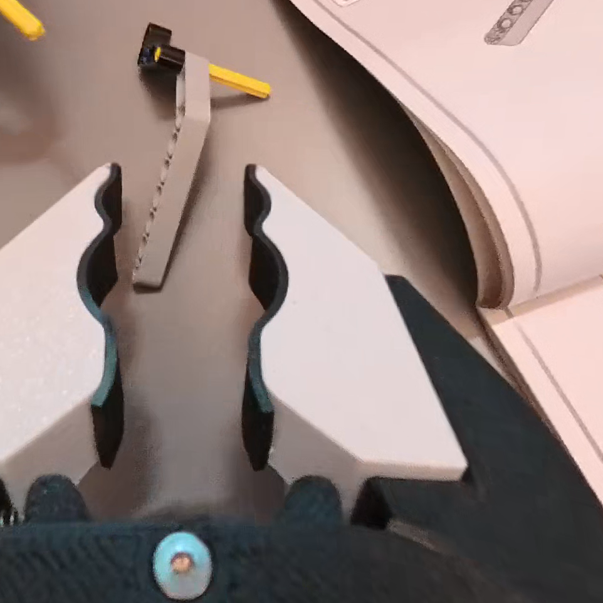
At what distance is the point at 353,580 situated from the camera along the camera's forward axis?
0.06 meters

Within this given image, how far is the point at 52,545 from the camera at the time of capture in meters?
0.05

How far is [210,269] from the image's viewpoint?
0.15 m

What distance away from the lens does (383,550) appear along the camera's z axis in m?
0.06

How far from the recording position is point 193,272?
0.15 metres

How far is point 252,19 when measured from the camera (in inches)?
6.47

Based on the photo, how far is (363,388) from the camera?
79mm

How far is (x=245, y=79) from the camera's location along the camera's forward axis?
0.501 feet

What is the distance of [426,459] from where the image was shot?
73 millimetres
